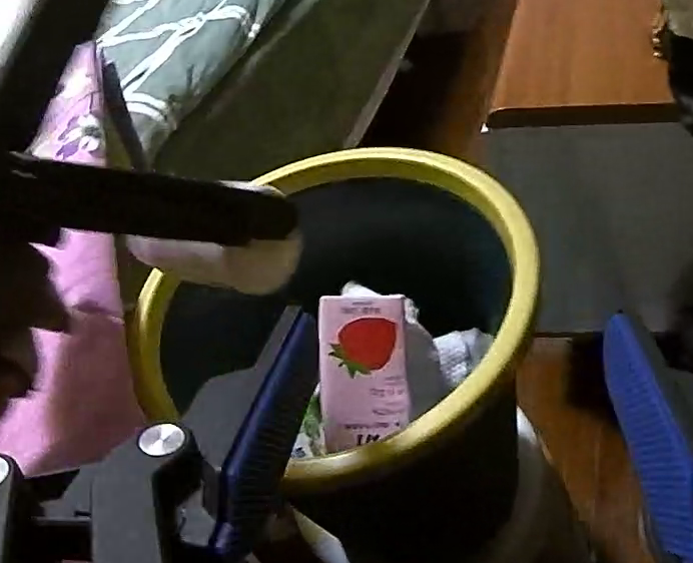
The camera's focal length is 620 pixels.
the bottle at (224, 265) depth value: 25cm
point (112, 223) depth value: 19cm
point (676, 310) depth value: 74cm
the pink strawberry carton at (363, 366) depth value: 35cm
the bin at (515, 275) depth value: 30cm
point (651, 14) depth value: 67cm
